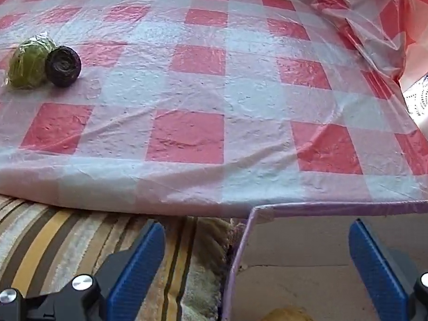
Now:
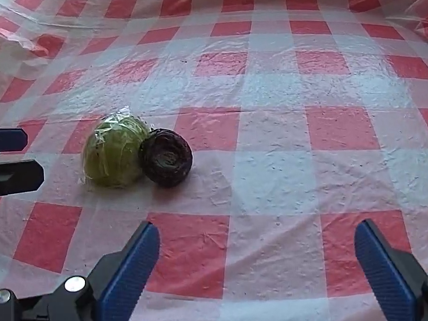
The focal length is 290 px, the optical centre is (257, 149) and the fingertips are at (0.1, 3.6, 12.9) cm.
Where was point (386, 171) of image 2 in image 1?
[223, 89]
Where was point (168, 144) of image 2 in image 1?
[66, 56]
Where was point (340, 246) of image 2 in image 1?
[164, 130]
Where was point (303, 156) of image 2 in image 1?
[160, 73]
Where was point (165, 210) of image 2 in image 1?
[54, 101]
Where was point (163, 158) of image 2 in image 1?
[60, 65]
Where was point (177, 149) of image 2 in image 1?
[71, 60]
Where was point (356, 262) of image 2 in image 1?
[174, 141]
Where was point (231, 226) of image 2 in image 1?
[93, 111]
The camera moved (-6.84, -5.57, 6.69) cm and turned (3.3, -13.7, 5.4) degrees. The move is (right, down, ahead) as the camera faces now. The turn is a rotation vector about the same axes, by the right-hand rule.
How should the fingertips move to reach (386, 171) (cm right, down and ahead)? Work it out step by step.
Same point in image 1: (223, 89)
Lens distortion: too large to triangulate
Estimated depth ≈ 19.9 cm
Right of the camera ≈ 9.5 cm
Down from the camera ≈ 1.6 cm
From the fingertips = (right, down, depth) - fingertips = (9.5, 1.6, 19.9) - (0.1, 3.6, 12.9) = (9.4, -2.0, 7.0) cm
If I closed now, would that point be between the fingertips? no
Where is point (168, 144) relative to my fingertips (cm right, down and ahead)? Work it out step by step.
Same point in image 1: (66, 56)
Lens distortion: too large to triangulate
Estimated depth ≈ 19.5 cm
Right of the camera ≈ -6.2 cm
Down from the camera ≈ -0.3 cm
From the fingertips = (right, down, depth) - fingertips = (-6.2, -0.3, 19.5) - (0.1, 3.6, 12.9) = (-6.3, -3.9, 6.6) cm
If I closed now, would that point be between the fingertips? no
